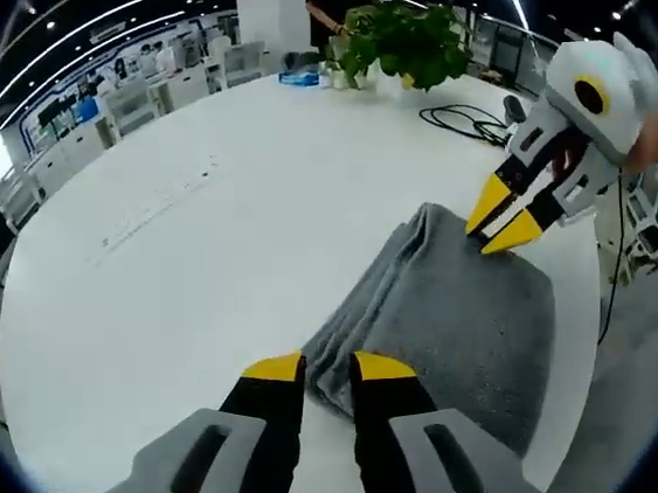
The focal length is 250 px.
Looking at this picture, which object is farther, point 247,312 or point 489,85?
point 489,85

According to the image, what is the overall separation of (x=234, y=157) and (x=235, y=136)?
3.78 inches

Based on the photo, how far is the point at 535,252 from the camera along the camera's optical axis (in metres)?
0.23

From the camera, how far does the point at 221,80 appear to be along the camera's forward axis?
6.343 feet

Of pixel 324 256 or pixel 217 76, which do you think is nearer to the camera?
pixel 324 256

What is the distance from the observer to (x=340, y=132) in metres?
0.42

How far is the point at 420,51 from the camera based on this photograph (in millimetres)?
415

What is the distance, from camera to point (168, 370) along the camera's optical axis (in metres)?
0.17

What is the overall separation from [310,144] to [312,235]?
212 mm

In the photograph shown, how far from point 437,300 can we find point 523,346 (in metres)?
0.07

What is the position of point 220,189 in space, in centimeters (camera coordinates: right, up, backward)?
(-15.5, 8.0, -32.3)

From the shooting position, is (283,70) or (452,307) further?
(283,70)

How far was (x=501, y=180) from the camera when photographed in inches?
5.96

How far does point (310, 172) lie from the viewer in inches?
13.32

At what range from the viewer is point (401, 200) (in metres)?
0.30

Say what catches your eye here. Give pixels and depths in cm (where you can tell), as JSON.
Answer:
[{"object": "potted plant", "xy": [399, 42], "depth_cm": 41.5}, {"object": "grey towel", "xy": [463, 320], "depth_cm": 13.8}, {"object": "black cable", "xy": [469, 122]}, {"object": "white round tabletop", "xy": [182, 250], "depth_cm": 25.3}]

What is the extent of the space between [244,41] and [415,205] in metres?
3.86

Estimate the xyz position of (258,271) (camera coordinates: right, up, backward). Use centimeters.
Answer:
(-6.8, -2.4, -23.3)
